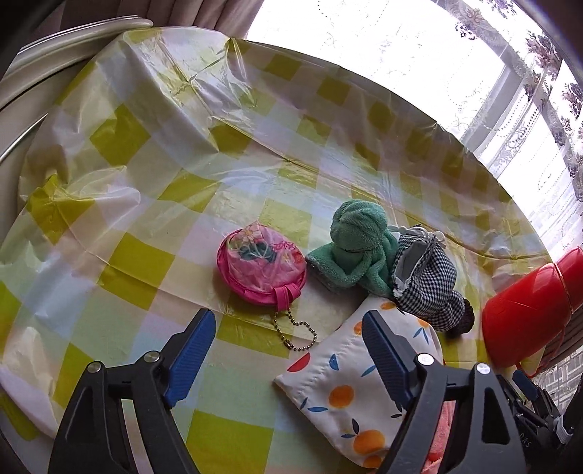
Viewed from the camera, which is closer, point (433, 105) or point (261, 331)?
point (261, 331)

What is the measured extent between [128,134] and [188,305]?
0.617 feet

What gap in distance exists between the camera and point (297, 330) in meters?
0.173

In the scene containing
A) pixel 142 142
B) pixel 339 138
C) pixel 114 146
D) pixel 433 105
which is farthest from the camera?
pixel 433 105

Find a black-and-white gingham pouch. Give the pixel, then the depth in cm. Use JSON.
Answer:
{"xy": [425, 281], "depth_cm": 18.3}

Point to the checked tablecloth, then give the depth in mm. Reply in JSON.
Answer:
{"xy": [146, 204], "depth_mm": 196}

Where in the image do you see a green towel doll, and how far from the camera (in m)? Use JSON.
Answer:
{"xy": [359, 248], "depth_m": 0.189}

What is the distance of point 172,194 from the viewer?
0.215 meters

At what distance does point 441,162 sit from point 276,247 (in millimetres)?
463

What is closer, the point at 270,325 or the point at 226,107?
the point at 270,325

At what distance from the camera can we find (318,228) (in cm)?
25.2

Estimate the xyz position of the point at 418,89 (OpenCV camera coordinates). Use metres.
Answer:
(0.333, -0.412, 0.384)

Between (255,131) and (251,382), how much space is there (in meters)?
0.320

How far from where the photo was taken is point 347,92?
0.347 metres

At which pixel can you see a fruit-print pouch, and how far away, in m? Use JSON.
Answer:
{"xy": [350, 387], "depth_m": 0.127}

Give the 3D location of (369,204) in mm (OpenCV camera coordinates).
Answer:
(72, -41, 185)

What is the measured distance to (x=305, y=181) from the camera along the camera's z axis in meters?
0.300

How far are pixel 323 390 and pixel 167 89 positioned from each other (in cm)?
32.9

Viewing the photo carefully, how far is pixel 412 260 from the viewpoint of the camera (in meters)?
0.176

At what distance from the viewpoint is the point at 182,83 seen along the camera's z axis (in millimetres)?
203

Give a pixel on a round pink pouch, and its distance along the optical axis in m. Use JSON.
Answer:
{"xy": [261, 269], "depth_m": 0.173}

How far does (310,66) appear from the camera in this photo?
326mm
